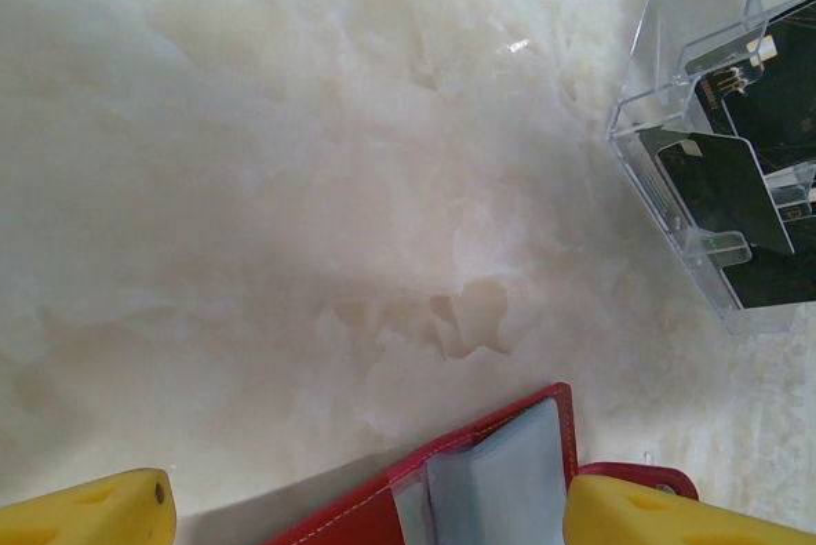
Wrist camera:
- gripper pushed 280 mm where it points... still short of the black rectangular VIP card at x=758, y=100? Answer in JSON.
- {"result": false}
- Looking down from my wrist, is the black rectangular VIP card at x=758, y=100 off to my left? Answer in JSON.
- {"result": false}
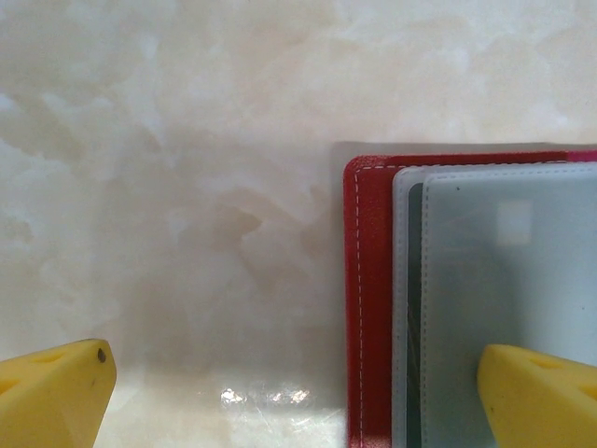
- Looking down from my wrist, is the red card holder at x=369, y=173 off to my left? Answer in JSON.
- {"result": false}
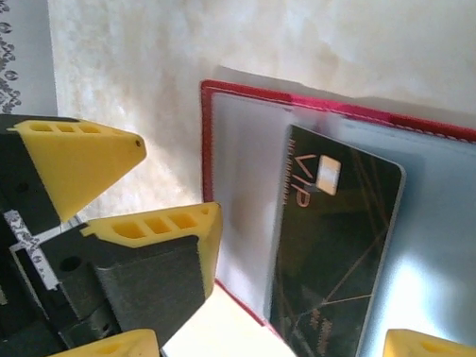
- Looking down from my wrist, is the thin black rectangular credit card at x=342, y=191 off to my left? Answer in JSON.
- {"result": false}
